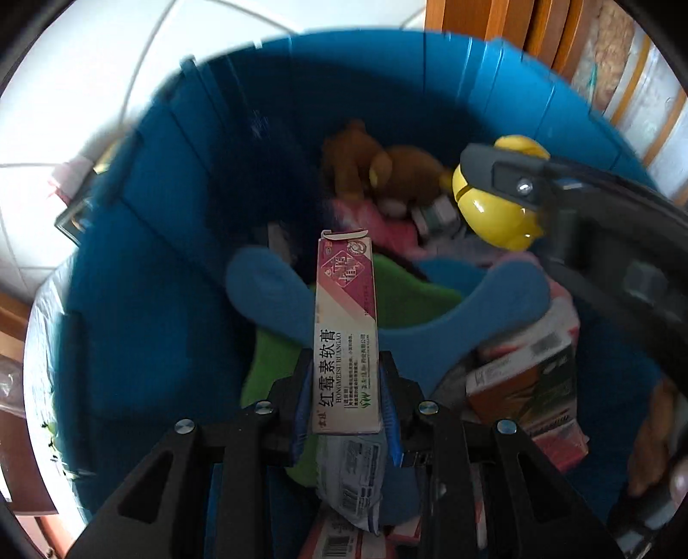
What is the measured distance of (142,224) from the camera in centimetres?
15.5

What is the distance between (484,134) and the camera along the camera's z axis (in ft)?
0.753

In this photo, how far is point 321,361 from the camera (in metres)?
0.110

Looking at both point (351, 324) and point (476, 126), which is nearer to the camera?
point (351, 324)

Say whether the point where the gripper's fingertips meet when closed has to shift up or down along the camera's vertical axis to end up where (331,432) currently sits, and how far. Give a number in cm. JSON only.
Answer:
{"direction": "down", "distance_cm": 2.4}

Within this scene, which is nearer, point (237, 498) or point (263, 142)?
point (237, 498)

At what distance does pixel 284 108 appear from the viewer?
0.249 metres

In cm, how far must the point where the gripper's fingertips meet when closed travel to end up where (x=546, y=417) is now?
15.8

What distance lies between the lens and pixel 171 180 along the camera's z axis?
18.9 centimetres

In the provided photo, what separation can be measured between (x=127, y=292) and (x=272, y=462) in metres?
0.144

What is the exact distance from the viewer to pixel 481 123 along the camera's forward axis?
22.5cm

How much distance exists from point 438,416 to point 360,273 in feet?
0.246

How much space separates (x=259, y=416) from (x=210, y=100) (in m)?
0.306

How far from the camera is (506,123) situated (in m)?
0.191

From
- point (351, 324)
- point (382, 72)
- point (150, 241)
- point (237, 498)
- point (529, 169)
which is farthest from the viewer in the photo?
point (382, 72)

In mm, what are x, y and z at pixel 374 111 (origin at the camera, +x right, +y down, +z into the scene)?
(40, -229, 281)

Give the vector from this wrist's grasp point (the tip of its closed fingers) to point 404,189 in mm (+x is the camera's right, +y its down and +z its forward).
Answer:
(55, -125, 92)

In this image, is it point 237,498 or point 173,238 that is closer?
point 237,498

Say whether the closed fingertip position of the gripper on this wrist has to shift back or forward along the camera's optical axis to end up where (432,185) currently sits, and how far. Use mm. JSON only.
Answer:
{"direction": "forward", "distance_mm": 86}

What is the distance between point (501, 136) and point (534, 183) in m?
0.213

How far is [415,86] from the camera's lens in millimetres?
254

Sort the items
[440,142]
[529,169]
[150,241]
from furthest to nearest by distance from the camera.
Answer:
[440,142] → [150,241] → [529,169]

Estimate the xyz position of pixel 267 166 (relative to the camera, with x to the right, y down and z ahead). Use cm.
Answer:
(-8.8, -14.4, 27.5)

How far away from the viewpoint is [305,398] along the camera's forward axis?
91 millimetres

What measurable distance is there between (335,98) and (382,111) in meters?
0.067

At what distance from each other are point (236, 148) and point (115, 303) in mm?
233

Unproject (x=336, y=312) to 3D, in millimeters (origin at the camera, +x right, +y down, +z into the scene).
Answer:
(-3, 10, 119)
